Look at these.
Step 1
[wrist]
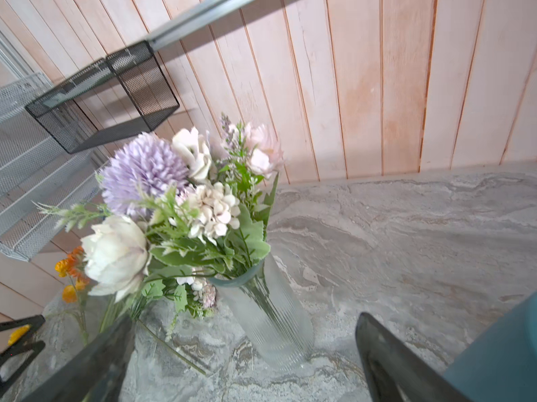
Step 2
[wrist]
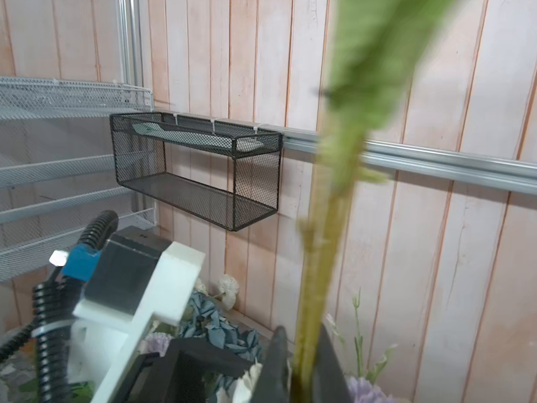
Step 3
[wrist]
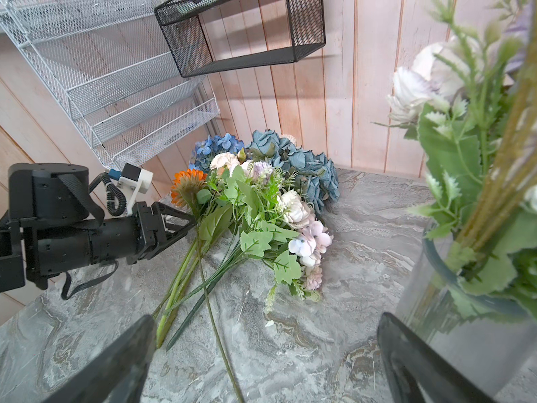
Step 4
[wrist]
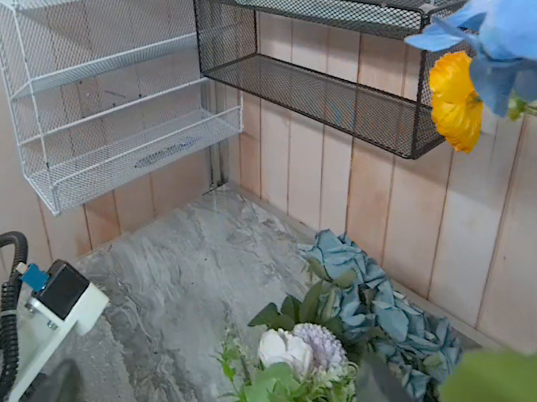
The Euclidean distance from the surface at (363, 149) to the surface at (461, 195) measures 139 mm.
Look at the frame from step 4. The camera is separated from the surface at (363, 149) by 695 mm.
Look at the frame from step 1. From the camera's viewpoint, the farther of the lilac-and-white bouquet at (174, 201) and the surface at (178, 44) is the surface at (178, 44).
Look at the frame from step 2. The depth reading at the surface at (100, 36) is 665 mm.
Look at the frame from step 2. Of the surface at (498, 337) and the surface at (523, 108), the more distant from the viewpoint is the surface at (498, 337).
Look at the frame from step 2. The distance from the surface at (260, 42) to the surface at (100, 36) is 396 mm.
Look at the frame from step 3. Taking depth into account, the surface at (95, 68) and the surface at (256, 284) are 593 mm apart.
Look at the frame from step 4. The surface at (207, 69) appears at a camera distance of 655 mm.
